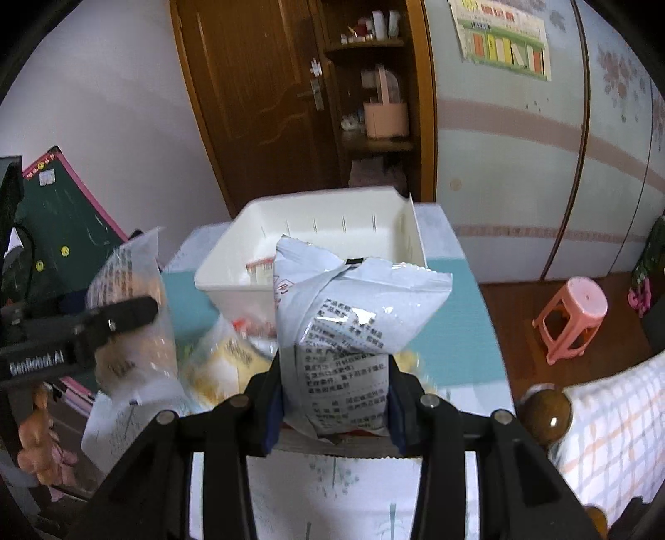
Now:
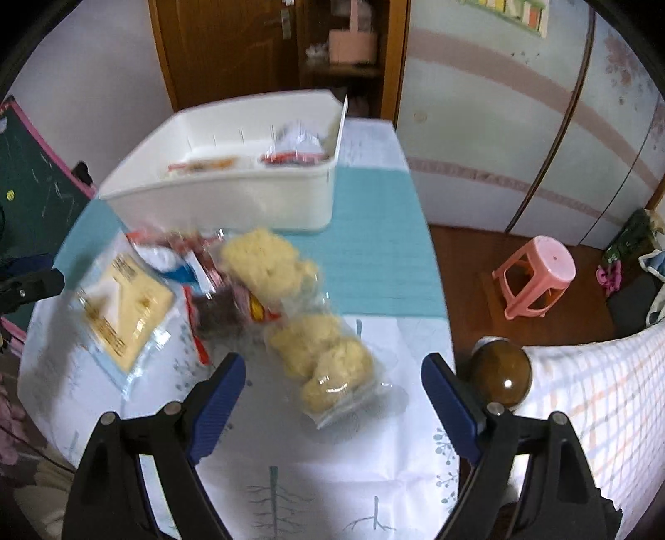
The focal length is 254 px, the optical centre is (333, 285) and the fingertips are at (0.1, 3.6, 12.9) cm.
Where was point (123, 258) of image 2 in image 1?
[235, 344]
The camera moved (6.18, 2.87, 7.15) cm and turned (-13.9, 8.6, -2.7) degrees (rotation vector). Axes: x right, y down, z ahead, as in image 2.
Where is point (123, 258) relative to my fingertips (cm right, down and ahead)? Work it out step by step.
In image 1: (235, 344)
Lens distortion: too large to triangulate
Estimated depth ~ 19.6 cm
Right of the camera ~ -21.8 cm
Down from the camera ~ -2.8 cm
Offset = (right, down, depth) - fingertips = (-21.8, -2.8, 19.6) - (0.1, 3.6, 12.9) = (-21.9, -6.4, 6.7) cm
Between the fingers? no
